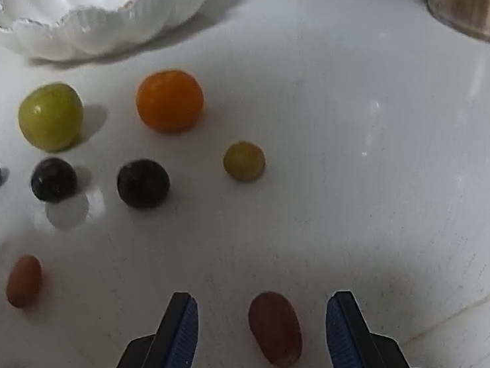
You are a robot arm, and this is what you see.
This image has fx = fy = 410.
Moving the reddish-brown oval fruit at column 272, row 318 over to the blueberry at column 143, row 184 requires a horizontal shift in the frame to the left.
From the camera's view, relative to the reddish-brown oval fruit at column 272, row 318, the small dark blue berry at column 55, row 181 is on the left.
Vertical direction in the photo, the small dark blue berry at column 55, row 181 to the reddish-brown oval fruit at column 272, row 318: down.
